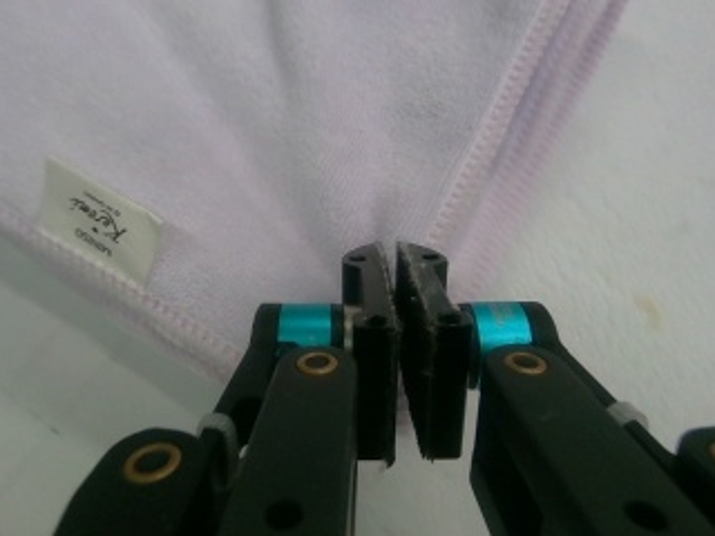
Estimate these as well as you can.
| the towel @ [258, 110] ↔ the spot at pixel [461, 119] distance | 2.8 in |
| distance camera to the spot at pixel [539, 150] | 6.6 in |
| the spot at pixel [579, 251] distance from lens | 6.0 in |
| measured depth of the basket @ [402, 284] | not in the image |
